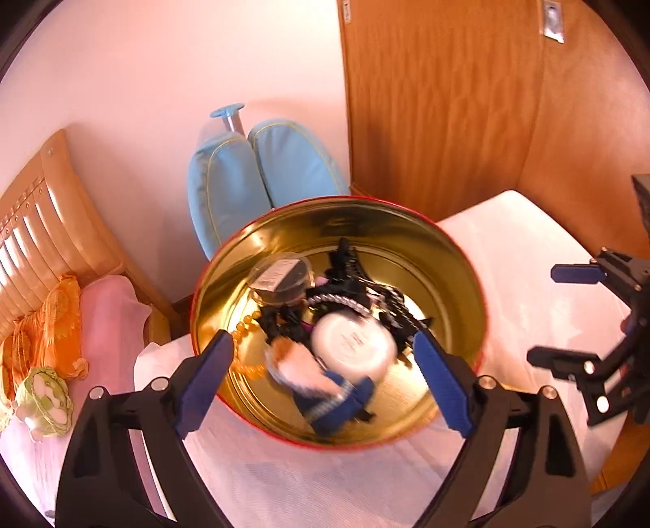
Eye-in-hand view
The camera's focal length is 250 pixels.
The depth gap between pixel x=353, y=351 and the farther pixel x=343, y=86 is 600 mm.
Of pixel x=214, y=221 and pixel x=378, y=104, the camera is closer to pixel x=214, y=221.
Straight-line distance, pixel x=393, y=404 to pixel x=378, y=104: 883 mm.
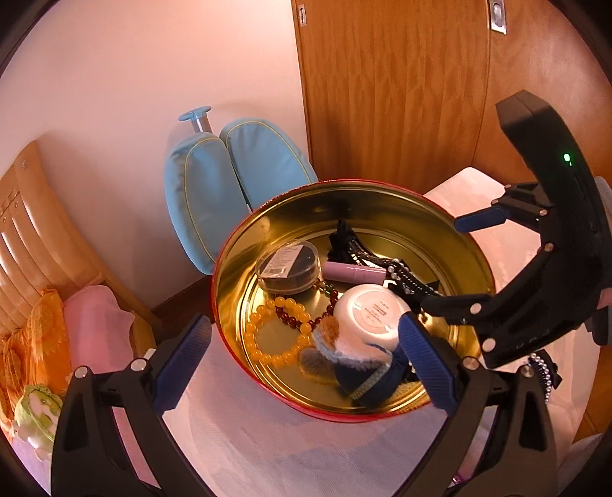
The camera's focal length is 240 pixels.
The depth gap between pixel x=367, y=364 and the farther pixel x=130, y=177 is 508 mm.
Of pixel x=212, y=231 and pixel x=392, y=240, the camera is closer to pixel x=392, y=240.
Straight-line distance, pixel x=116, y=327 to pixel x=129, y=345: 77 mm.
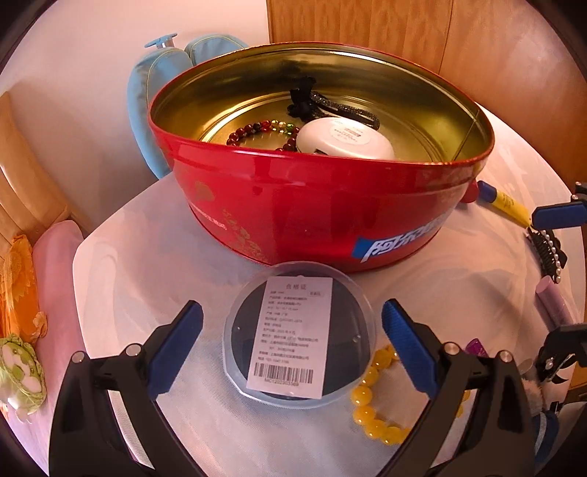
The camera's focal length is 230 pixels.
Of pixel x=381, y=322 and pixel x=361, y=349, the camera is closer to pixel x=361, y=349.
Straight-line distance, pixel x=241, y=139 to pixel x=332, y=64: 164 mm.
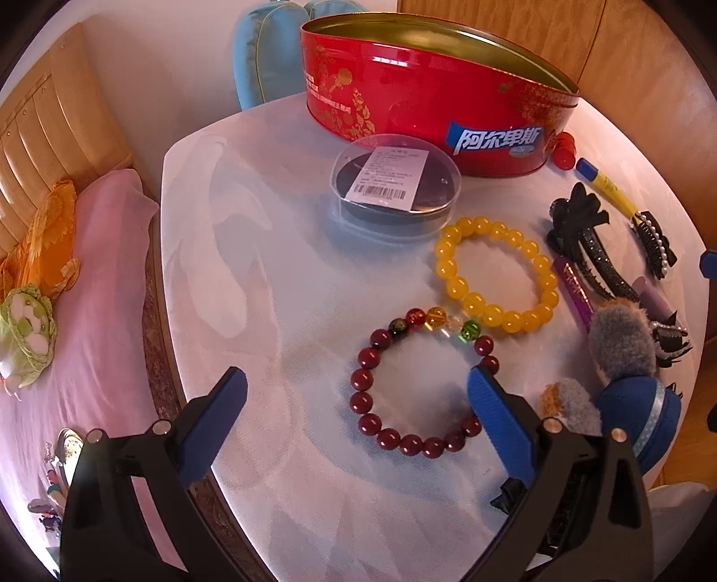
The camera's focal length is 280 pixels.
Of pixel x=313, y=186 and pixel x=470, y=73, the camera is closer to pixel x=470, y=73.
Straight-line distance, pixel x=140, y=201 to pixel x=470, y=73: 872 mm.
